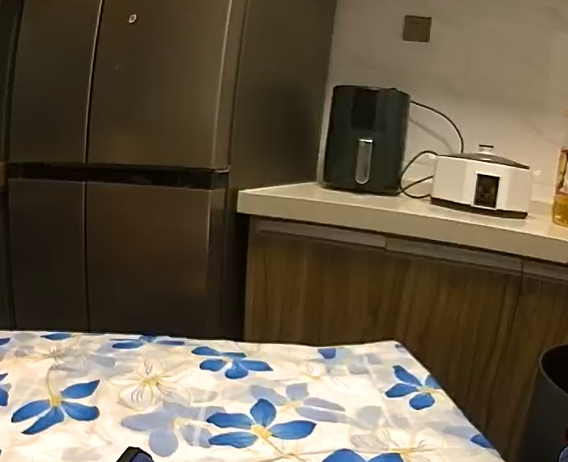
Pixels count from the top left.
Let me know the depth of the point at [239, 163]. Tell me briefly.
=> The range from the camera to the point at [239, 163] is 44.2 inches.
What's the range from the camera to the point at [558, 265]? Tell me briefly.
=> Measured from the camera, the point at [558, 265] is 35.9 inches away.
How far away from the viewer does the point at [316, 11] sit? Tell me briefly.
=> Along the camera's viewing axis, the point at [316, 11] is 54.5 inches out.
